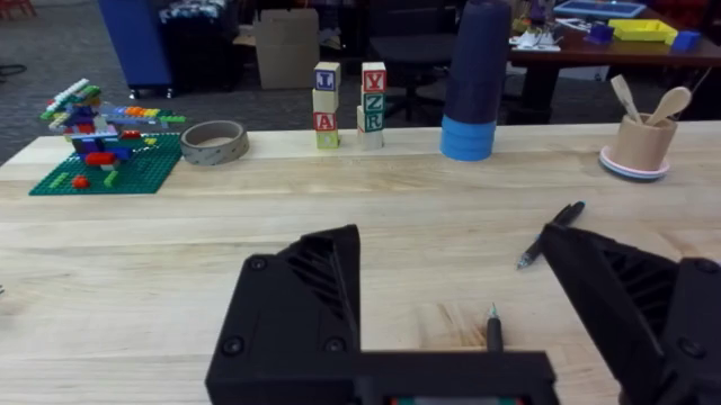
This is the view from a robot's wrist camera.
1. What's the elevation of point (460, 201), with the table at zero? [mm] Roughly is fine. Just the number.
0
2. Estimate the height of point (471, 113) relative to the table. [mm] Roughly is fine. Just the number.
70
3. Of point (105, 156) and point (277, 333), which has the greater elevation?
point (277, 333)
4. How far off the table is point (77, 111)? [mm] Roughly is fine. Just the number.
86
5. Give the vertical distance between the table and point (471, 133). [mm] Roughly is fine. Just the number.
42
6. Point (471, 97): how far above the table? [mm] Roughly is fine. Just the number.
92
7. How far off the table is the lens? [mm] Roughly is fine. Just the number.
295
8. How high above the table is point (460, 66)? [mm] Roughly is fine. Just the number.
126
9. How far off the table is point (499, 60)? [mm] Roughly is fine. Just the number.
135
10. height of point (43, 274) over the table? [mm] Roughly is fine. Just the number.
0
